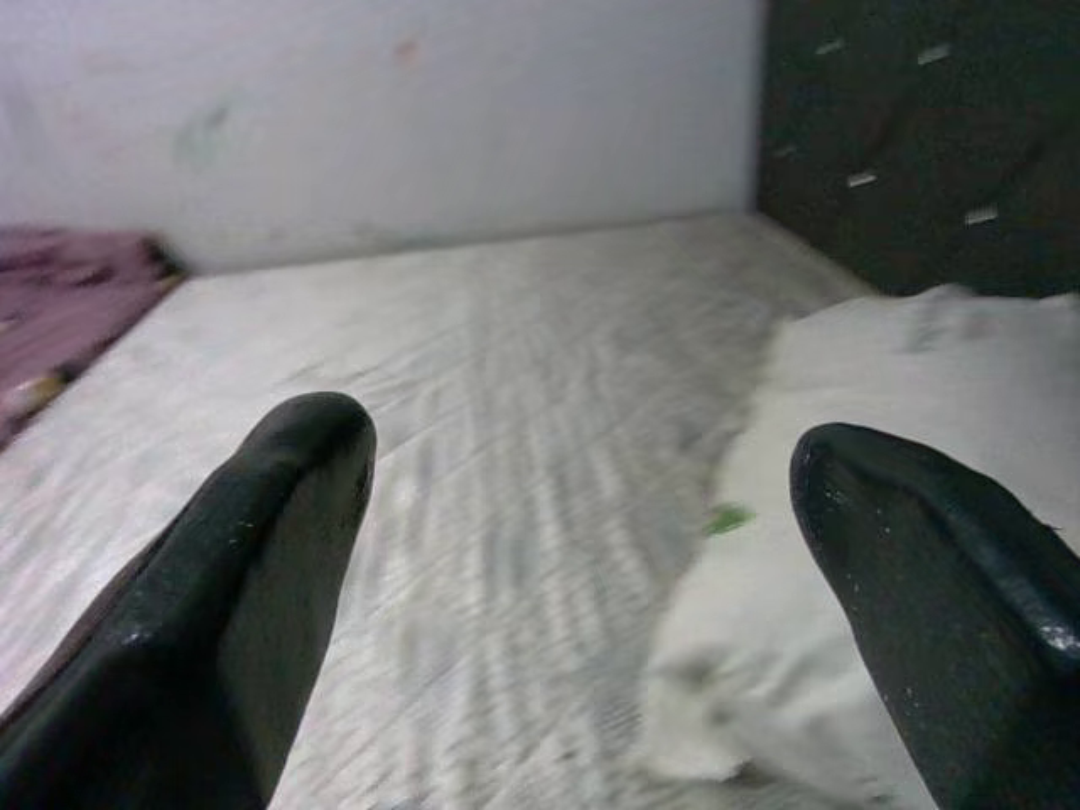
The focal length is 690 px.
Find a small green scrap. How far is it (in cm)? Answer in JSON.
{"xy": [729, 515], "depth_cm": 51.7}
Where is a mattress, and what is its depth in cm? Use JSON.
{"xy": [557, 383], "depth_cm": 92.2}
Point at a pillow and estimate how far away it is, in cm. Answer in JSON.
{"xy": [755, 675], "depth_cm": 42.6}
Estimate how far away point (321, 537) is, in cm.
8.6
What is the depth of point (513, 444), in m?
0.81
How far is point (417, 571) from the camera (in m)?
0.65
